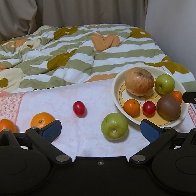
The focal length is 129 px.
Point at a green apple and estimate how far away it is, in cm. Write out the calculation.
Location: (114, 126)
Edge pixels: (108, 114), (120, 138)
Size in pixels = sqrt((120 - 108)^2 + (138 - 114)^2) = 27 px
Real size ≈ 5.1 cm
Distance = focal length * real size / size in pixels = 129 * 5.1 / 27 = 24.4 cm
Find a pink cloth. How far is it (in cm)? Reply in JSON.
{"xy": [59, 99], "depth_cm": 32.7}
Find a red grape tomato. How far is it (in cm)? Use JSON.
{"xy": [79, 108], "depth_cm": 28.2}
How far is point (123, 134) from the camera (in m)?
0.231
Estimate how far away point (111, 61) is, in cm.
75.1
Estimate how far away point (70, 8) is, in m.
1.105
